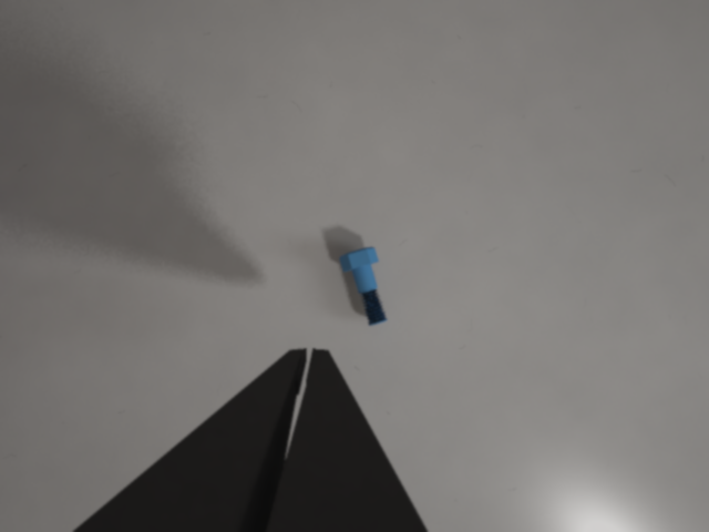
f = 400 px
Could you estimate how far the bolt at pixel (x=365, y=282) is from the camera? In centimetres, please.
roughly 14.9 centimetres
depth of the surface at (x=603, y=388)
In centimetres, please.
roughly 15.8 centimetres
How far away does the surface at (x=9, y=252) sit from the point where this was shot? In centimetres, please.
roughly 15.9 centimetres
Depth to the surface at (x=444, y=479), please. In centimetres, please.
roughly 15.6 centimetres
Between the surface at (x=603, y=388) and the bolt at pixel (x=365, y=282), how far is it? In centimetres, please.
roughly 10.4 centimetres
